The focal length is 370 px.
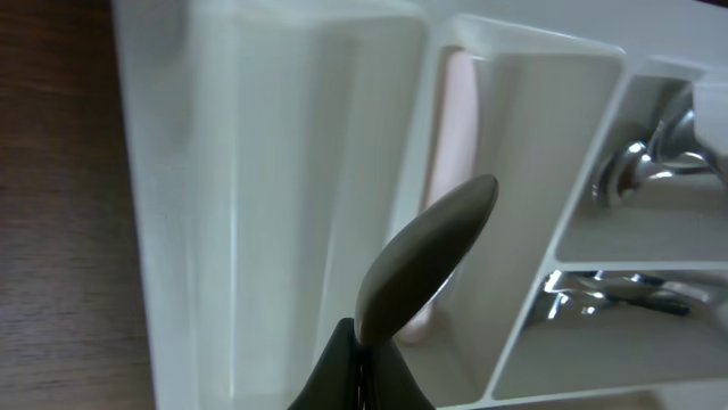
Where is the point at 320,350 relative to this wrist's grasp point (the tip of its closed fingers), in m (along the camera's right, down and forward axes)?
(-0.027, 0.056, 0.133)

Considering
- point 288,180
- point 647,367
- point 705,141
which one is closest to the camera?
point 288,180

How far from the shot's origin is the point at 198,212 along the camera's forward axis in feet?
0.570

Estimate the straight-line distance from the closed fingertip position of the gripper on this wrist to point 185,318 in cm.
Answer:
8.7

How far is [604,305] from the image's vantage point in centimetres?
27.0

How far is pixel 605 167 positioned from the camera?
20.1cm

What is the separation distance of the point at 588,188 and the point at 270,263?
7.14 inches

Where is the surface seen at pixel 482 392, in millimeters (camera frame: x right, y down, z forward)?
(69, 110, 217)

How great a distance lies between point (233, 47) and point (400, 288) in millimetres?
120

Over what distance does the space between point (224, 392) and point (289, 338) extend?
2.25 inches

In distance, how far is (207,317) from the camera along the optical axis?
7.89 inches

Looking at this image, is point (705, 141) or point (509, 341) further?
point (705, 141)

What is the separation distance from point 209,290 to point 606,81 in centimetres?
20.5

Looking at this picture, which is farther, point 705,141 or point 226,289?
point 705,141

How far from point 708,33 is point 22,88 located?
0.864ft

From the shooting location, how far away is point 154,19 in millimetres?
104

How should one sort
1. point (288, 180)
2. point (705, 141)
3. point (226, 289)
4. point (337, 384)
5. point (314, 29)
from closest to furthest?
1. point (337, 384)
2. point (314, 29)
3. point (288, 180)
4. point (226, 289)
5. point (705, 141)

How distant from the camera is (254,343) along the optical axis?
0.715 feet

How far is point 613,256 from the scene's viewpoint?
0.639 feet

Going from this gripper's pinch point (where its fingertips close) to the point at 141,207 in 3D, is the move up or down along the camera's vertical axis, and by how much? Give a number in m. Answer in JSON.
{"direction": "up", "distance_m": 0.033}

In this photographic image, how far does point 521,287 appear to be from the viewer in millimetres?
186

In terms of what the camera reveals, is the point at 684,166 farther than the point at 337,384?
Yes

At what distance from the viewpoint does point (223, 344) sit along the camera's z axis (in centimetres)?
21.3

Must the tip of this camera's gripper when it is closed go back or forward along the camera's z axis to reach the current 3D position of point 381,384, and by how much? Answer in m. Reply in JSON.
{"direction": "back", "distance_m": 0.034}

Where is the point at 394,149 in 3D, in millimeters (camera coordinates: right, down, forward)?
(14, -28, 182)

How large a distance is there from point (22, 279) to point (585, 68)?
26.6 centimetres

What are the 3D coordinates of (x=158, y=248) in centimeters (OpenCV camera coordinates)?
(-7.3, 1.5, 13.0)
